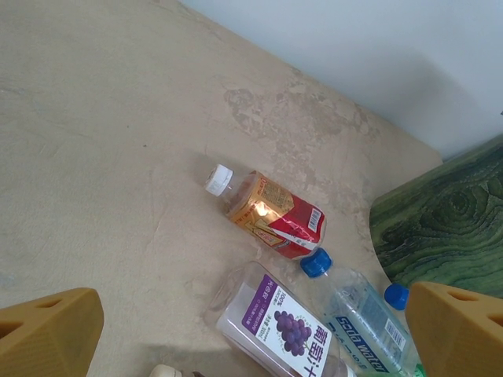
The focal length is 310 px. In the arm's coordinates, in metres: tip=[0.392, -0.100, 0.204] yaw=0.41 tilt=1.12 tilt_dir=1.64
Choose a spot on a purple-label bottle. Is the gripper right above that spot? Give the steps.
Purple-label bottle: at (277, 323)
Going straight down, the gripper lands at: (105, 342)
Offset right in the picture ~ 0.130 m
Offset up in the picture ~ 0.019 m
Picture right, in the arm's axes = (cos(yaw), sin(yaw)) = (cos(0.41), sin(0.41)) = (0.917, 0.399)
Picture up, in the arm's axes = (-sin(yaw), cos(yaw)) = (-0.399, 0.917)
Move = offset right * picture right + offset up * picture up = 0.130 * (0.917, 0.399) + 0.019 * (-0.399, 0.917) = (0.112, 0.069) m
Goal = tip + move = (0.392, -0.100) + (0.112, 0.069) = (0.504, -0.031) m
Length of the move = sqrt(0.112**2 + 0.069**2) = 0.132 m
Lined up (within 0.02 m)? 0.132 >= 0.02, so no
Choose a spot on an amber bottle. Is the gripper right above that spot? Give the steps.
Amber bottle: at (275, 216)
Going straight down, the gripper lands at: (105, 342)
Offset right in the picture ~ 0.120 m
Offset up in the picture ~ 0.113 m
Picture right, in the arm's axes = (cos(yaw), sin(yaw)) = (cos(0.41), sin(0.41)) = (0.917, 0.399)
Picture up, in the arm's axes = (-sin(yaw), cos(yaw)) = (-0.399, 0.917)
Move = offset right * picture right + offset up * picture up = 0.120 * (0.917, 0.399) + 0.113 * (-0.399, 0.917) = (0.065, 0.152) m
Goal = tip + move = (0.392, -0.100) + (0.065, 0.152) = (0.457, 0.052) m
Length of the move = sqrt(0.065**2 + 0.152**2) = 0.165 m
Lined up (within 0.02 m)? 0.165 >= 0.02, so no
